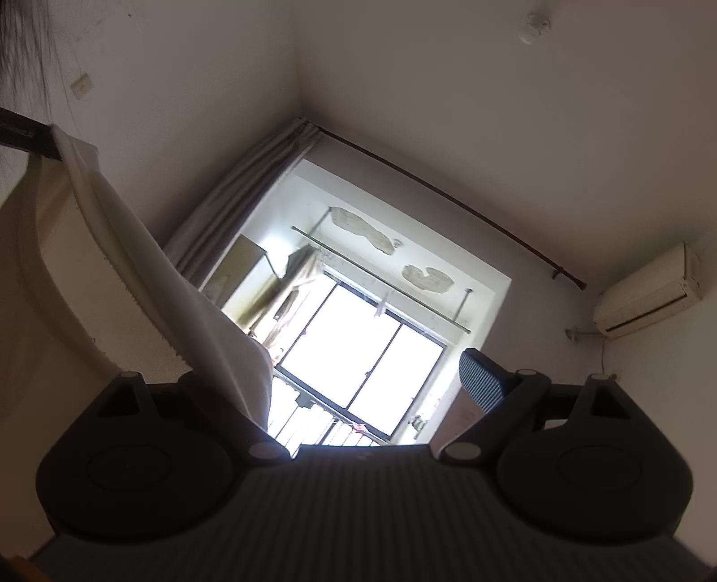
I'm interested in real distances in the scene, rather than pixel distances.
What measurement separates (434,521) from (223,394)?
6.3 cm

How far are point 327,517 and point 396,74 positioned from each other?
2.04m

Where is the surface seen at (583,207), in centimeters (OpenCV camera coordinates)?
(121.9, -42.8, 156.4)

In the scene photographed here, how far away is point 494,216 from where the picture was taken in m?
2.08

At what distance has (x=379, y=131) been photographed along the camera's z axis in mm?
2113

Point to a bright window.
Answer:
[363, 353]

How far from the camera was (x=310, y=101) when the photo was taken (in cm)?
223.7

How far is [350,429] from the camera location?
3128 millimetres

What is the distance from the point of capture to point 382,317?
359.2 centimetres

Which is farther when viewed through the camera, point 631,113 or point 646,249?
point 646,249

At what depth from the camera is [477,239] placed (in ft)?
6.89

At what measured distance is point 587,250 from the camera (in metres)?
1.76

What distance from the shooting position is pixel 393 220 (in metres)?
2.36

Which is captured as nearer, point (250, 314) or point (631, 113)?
point (631, 113)

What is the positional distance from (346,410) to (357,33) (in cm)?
318.8

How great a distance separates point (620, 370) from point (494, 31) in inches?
73.16

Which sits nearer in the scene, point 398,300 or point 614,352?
point 614,352

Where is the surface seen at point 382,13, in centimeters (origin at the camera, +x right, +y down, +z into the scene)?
(8.3, -143.1, 134.7)
